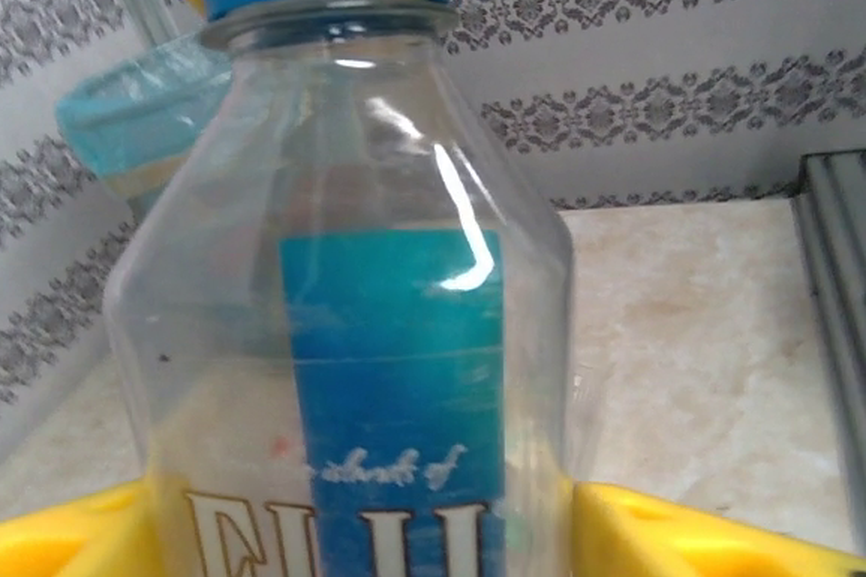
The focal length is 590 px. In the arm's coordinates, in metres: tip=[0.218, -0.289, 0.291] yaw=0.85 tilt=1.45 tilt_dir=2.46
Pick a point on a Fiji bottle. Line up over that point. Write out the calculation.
Fiji bottle: at (357, 379)
Where the gripper would land: (381, 509)
Error right in the picture: about 0.008 m (measured in the arm's xy plane; from this camera angle, the point appears left of the landing spot)
Error up in the picture: about -0.011 m (measured in the arm's xy plane; from this camera angle, the point appears above the landing spot)
Picture right, in the arm's axes = (cos(yaw), sin(yaw)) = (cos(0.85), sin(0.85)) = (0.660, 0.751)
Picture up, in the arm's axes = (-sin(yaw), cos(yaw)) = (-0.751, 0.660)
Move = error right * picture right + error up * picture up = 0.008 * (0.660, 0.751) + (-0.011) * (-0.751, 0.660) = (0.014, -0.001) m
Goal = tip + move = (0.218, -0.289) + (0.014, -0.001) = (0.232, -0.290) m
Distance to move = sqrt(0.014^2 + (-0.001)^2) = 0.014 m
Lined up before moving (within 0.02 m)? 0.014 < 0.02, so yes
